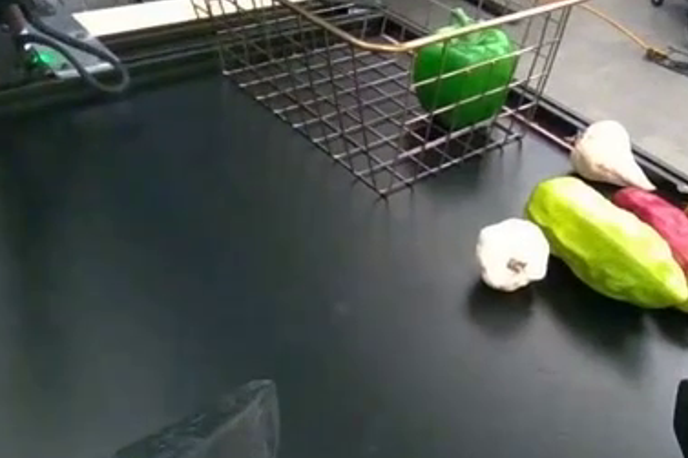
1. the green pepper at (477,55) broader than 0.2 m
(Y/N)
N
2. gripper aperture needed for the green vegetable at (614,250)? [meters]
0.051
3. Where along the depth axis is the green vegetable at (614,250), counting from the camera? [meters]
0.360
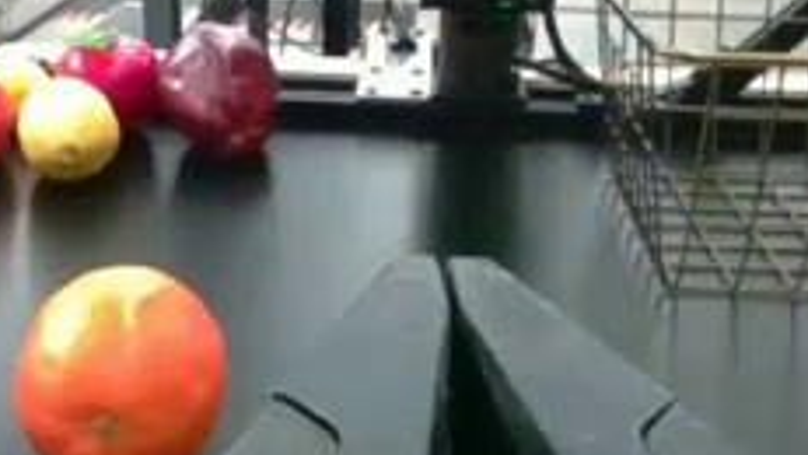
4. the yellow fruit at (68,124) broader than 0.12 m
(Y/N)
N
5. Where along the depth axis is the yellow fruit at (68,124), counting from the camera? [meters]
0.650
